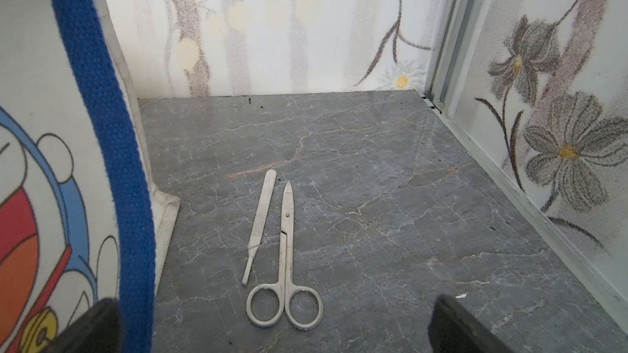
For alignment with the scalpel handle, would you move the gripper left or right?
Left.
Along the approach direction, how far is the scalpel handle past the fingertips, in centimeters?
15.9 centimeters.
